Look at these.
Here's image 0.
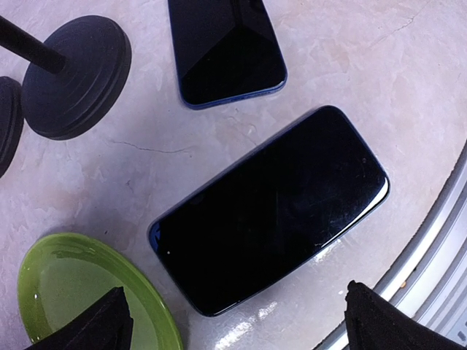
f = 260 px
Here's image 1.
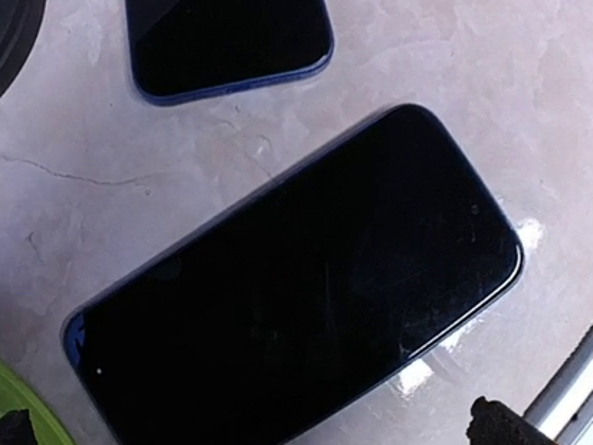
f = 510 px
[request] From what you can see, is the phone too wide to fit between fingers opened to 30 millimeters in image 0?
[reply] Yes
